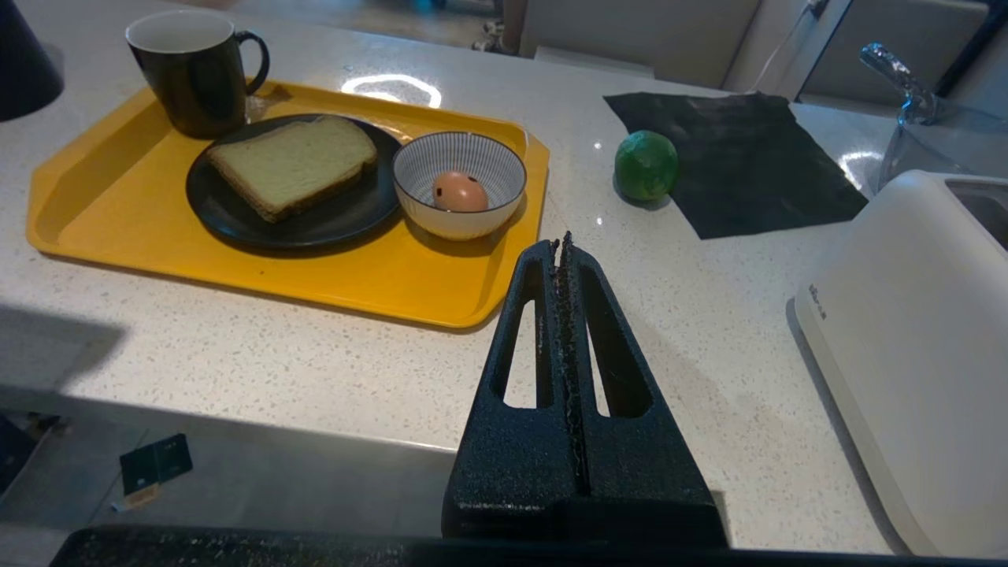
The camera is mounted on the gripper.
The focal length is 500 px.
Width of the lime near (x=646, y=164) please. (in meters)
Approximately 0.063 meters
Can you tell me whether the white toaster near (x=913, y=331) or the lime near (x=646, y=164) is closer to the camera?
The white toaster
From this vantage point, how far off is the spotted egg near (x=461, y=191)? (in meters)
Approximately 0.444 meters
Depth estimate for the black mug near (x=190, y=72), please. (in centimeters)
Approximately 46.5 centimeters
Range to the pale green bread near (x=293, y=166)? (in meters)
Approximately 0.474 meters
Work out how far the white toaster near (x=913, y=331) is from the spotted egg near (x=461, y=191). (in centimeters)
Approximately 34.4 centimeters
